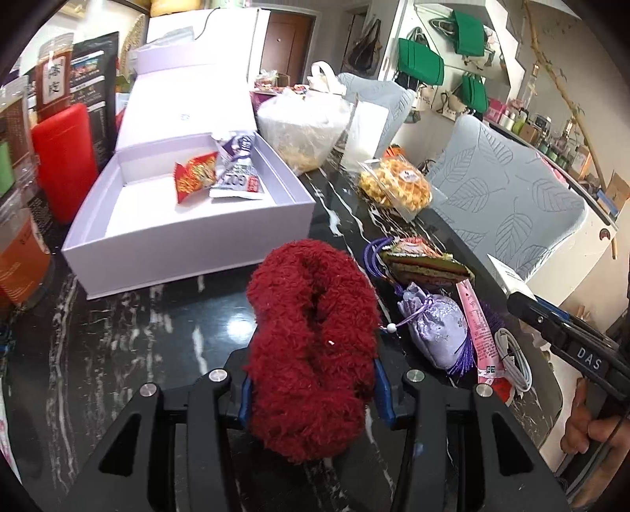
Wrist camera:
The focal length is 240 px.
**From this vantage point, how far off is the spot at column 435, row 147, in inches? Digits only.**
74.3

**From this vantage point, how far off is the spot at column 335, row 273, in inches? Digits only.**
4.4

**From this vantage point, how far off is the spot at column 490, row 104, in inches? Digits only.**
41.5

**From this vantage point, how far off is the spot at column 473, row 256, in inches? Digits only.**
12.0

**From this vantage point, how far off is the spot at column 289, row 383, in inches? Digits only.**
2.9

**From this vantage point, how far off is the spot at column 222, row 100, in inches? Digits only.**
12.2

